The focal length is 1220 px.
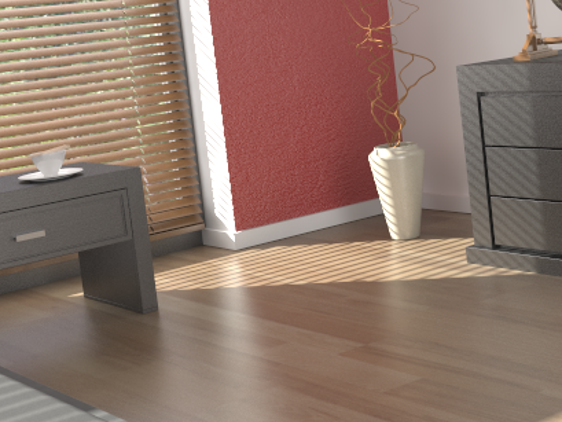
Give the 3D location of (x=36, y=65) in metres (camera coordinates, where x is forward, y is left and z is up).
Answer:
(4.16, 0.81, 0.49)

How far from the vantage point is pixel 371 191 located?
4.75m

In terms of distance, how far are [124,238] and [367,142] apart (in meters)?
1.41

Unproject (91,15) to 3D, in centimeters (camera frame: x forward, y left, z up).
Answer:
(426, 65, 67)

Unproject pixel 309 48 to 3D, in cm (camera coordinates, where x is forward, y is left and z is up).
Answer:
(454, -11, 60)

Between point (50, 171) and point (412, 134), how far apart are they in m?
1.67

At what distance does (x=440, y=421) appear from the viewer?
2.41m

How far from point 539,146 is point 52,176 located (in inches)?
54.5

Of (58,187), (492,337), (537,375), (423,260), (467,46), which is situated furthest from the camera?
(467,46)

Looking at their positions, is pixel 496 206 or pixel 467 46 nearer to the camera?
pixel 496 206

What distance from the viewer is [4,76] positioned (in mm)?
4126

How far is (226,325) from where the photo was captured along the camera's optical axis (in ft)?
11.1

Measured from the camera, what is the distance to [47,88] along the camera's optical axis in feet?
14.0

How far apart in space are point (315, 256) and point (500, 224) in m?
0.76

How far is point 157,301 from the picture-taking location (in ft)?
12.0

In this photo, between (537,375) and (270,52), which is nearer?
(537,375)

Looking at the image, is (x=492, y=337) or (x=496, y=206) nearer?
(x=492, y=337)

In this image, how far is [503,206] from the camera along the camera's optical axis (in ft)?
11.7

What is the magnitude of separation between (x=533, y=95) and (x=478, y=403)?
121 cm

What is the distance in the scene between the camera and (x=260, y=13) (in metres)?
4.41

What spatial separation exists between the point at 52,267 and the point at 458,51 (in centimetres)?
162

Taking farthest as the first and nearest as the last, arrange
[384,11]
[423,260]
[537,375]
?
[384,11] > [423,260] > [537,375]

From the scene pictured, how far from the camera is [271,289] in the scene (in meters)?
3.74
